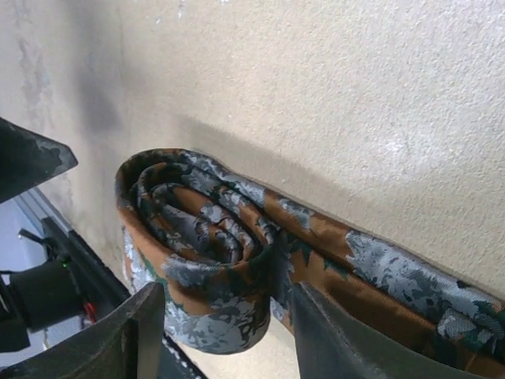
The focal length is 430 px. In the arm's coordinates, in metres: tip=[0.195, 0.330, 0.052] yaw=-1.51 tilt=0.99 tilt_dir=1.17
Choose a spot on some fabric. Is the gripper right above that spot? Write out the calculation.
Fabric: pixel (226, 241)
Going straight down, the gripper lands at: (231, 288)
Gap right in the picture ≈ -0.023 m
Gap up in the picture ≈ 0.004 m
Picture right, in the arm's axes = (cos(yaw), sin(yaw)) = (cos(-1.51), sin(-1.51)) = (0.061, -0.998)
Picture up, in the arm's axes = (-sin(yaw), cos(yaw)) = (0.998, 0.061)
Move = gap right × picture right + gap up × picture up = -0.023 × (0.061, -0.998) + 0.004 × (0.998, 0.061) = (0.003, 0.023) m
New position = tip + move = (0.195, 0.330) + (0.003, 0.023) = (0.198, 0.353) m
Length of the move = √(0.003² + 0.023²) = 0.023 m
Lined up (within 0.02 m)? 0.023 ≥ 0.02, so no
